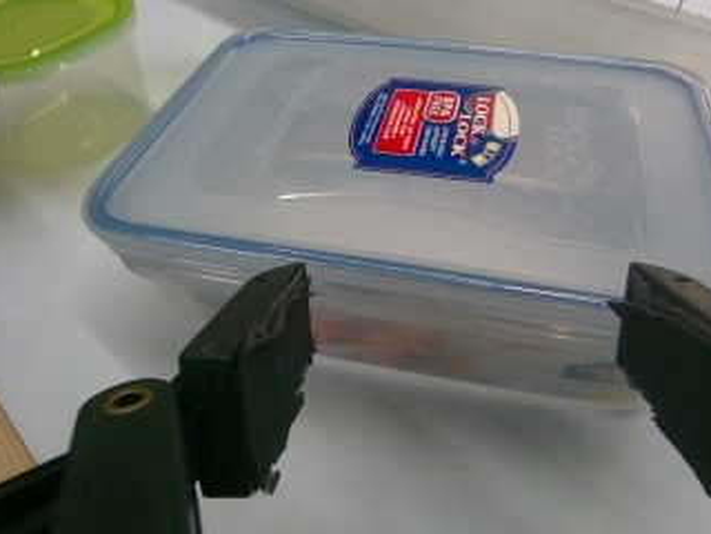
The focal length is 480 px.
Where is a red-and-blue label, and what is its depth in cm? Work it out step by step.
Pixel: (436, 127)
Edges: (354, 119), (515, 137)
Size in pixels = √((515 - 354)² + (137 - 119)²) = 162 px
True size ≈ 5.4 cm
Distance from the camera = focal length · true size / size in pixels = 480 · 5.4 / 162 = 16.0 cm
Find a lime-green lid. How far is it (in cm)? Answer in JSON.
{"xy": [21, 36], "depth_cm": 21.8}
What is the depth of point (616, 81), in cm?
18.0
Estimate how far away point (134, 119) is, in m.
0.27
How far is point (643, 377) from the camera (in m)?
0.09
